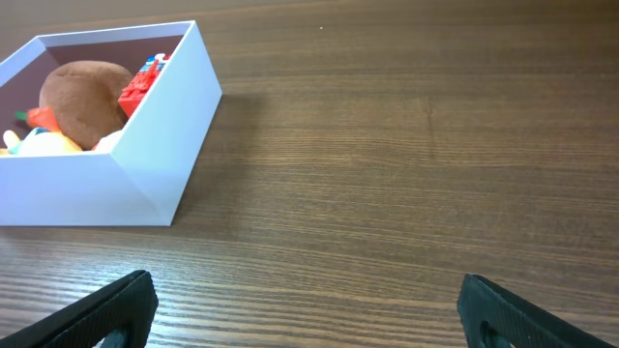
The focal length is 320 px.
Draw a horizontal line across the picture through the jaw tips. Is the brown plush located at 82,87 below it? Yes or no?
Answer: No.
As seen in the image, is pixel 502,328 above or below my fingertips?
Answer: Below.
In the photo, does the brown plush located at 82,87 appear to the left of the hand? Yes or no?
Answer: Yes.
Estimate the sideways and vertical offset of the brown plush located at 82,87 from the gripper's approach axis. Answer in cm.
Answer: Left: 20.5 centimeters, up: 2.5 centimeters.
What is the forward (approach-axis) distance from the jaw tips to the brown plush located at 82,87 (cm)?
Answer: 21.5 centimeters.
